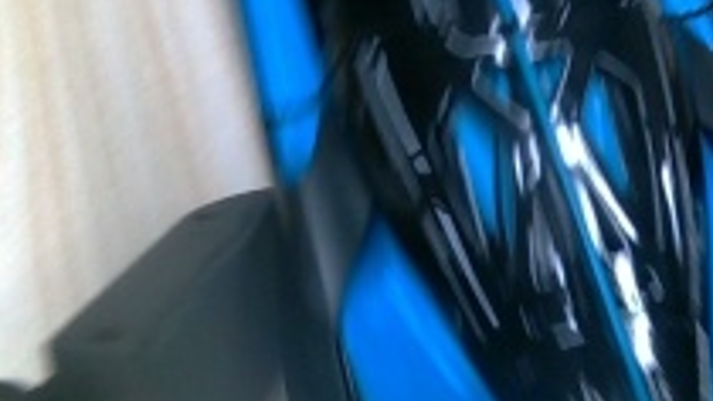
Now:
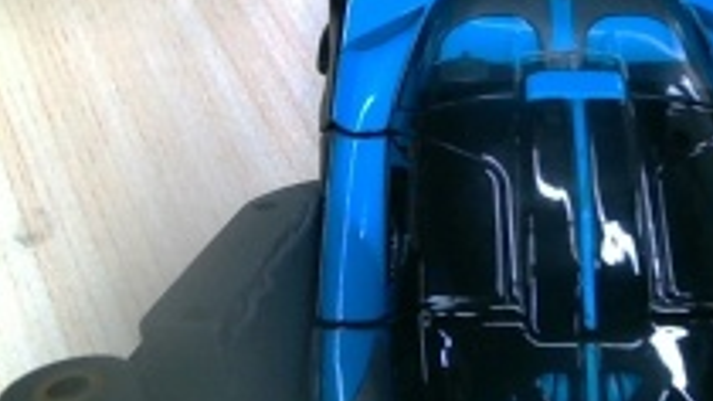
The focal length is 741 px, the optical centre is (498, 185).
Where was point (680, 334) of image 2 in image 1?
moved
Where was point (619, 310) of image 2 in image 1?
moved
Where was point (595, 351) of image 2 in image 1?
moved
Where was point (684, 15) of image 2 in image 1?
moved
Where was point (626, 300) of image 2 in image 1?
moved
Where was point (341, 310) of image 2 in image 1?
moved
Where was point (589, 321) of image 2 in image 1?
moved
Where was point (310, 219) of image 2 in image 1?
on the gripper
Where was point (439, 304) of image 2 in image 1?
moved
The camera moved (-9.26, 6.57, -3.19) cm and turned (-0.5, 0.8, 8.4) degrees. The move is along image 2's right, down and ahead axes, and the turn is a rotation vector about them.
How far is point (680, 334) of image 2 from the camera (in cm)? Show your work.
In image 1: it moved, so can't triangulate
Depth by eye: about 7.0 cm
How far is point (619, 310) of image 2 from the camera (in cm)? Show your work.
In image 1: it moved, so can't triangulate
Depth by eye: about 7.0 cm
